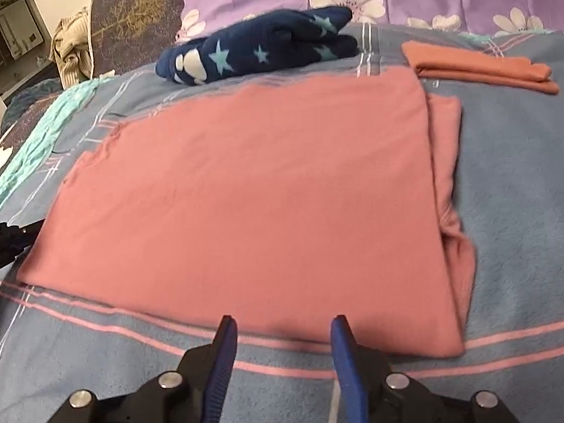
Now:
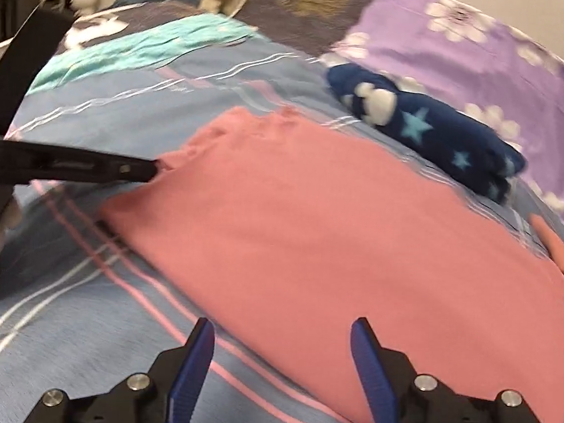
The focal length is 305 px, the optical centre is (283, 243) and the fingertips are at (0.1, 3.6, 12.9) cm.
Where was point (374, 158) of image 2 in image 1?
[181, 113]
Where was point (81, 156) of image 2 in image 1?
out of view
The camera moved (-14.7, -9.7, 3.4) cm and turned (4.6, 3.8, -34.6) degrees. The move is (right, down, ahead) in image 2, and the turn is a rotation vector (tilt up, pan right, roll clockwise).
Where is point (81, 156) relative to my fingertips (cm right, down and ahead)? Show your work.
Match in image 1: out of view, so can't triangulate
Estimated depth ~ 12.8 cm
Right of the camera ~ -10.5 cm
Down from the camera ~ -4.5 cm
From the fingertips = (right, down, depth) - fingertips = (-10.5, -4.5, 12.8) - (0.1, 3.6, 12.9) = (-10.6, -8.1, -0.1) cm
If I closed now, would that point be between the fingertips? no
